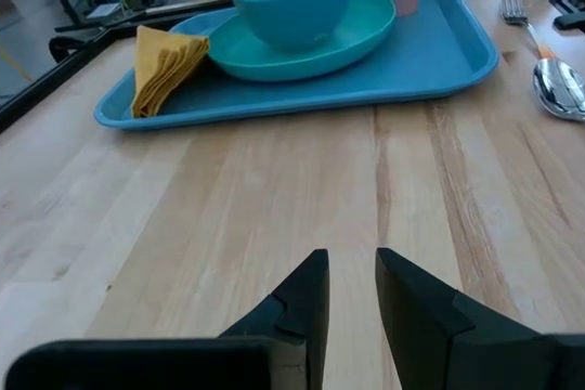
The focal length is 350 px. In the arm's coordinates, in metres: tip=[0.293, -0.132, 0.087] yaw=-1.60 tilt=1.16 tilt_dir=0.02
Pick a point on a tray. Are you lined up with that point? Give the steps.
Tray: at (434, 57)
Going straight down, the gripper lands at: (357, 378)
Gap right in the picture ≈ 0.115 m
Gap up in the picture ≈ 0.331 m
Picture right, in the arm's axes = (cos(yaw), sin(yaw)) = (cos(-1.60), sin(-1.60)) = (-0.029, -1.000)
Picture up, in the arm's axes = (-sin(yaw), cos(yaw)) = (1.000, -0.029)
Move = gap right · picture right + gap up · picture up = 0.115 · (-0.029, -1.000) + 0.331 · (1.000, -0.029) = (0.328, -0.125) m
Goal = tip + move = (0.293, -0.132) + (0.328, -0.125) = (0.621, -0.257) m
Length of the move = √(0.328² + (-0.125)²) = 0.351 m
Lined up (within 0.02 m)? 0.351 ≥ 0.02, so no
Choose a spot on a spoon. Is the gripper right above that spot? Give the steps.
Spoon: at (564, 95)
Going straight down, the gripper lands at: (357, 378)
Gap right in the picture ≈ 0.191 m
Gap up in the picture ≈ 0.204 m
Picture right, in the arm's axes = (cos(yaw), sin(yaw)) = (cos(-1.60), sin(-1.60)) = (-0.029, -1.000)
Picture up, in the arm's axes = (-sin(yaw), cos(yaw)) = (1.000, -0.029)
Move = gap right · picture right + gap up · picture up = 0.191 · (-0.029, -1.000) + 0.204 · (1.000, -0.029) = (0.198, -0.197) m
Goal = tip + move = (0.293, -0.132) + (0.198, -0.197) = (0.491, -0.329) m
Length of the move = √(0.198² + (-0.197)²) = 0.279 m
Lined up (within 0.02 m)? 0.279 ≥ 0.02, so no
